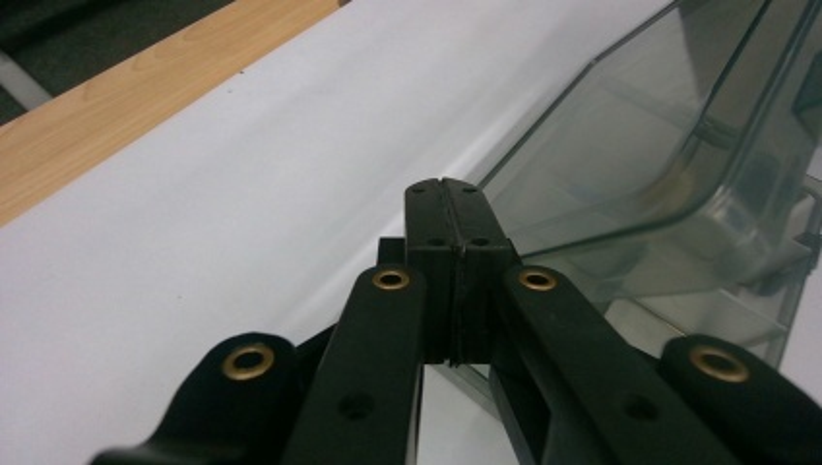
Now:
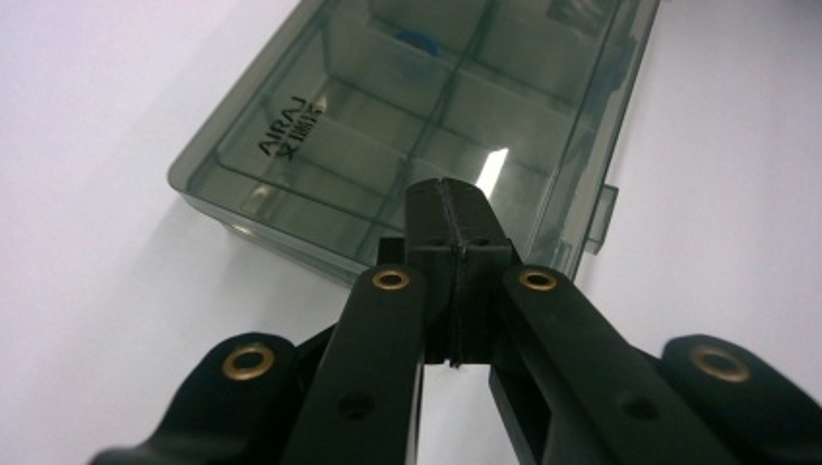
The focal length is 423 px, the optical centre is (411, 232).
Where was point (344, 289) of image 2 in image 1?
[503, 428]
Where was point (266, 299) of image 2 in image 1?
[431, 421]
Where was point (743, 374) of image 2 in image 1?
on the gripper
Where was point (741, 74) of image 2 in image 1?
out of view
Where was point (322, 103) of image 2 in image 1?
hidden
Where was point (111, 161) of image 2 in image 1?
[319, 264]
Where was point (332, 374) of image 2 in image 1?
on the gripper
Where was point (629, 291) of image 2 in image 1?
out of view
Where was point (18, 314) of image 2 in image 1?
hidden
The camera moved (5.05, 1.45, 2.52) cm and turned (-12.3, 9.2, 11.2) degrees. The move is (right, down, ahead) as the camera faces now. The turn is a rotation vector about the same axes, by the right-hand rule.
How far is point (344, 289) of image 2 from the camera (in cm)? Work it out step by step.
Same point in image 1: (503, 428)
Lens distortion: small
Corrected for the turn = (503, 428) rotated by (12.3, -9.2, -11.2) degrees = (455, 310)
Parallax in x = 455 - 344 = 111 px
Pixels from centre = 455 - 411 = 44 px
Depth = (focal length * move right - pixels from centre * move ahead) / parallax = (423 * 5.05 - 44 * 2.52) / 111 = (2136.15 - 110.88) / 111 = 2025.27 / 111 = 18.2 cm
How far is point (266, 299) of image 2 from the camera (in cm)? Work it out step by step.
Same point in image 1: (431, 421)
Lens distortion: small
Corrected for the turn = (431, 421) rotated by (12.3, -9.2, -11.2) degrees = (389, 320)
Parallax in x = 389 - 266 = 123 px
Pixels from centre = 389 - 411 = -22 px
Depth = (focal length * move right - pixels from centre * move ahead) / parallax = (423 * 5.05 - (-22) * 2.52) / 123 = (2136.15 - (-55.44)) / 123 = 2191.59 / 123 = 17.8 cm
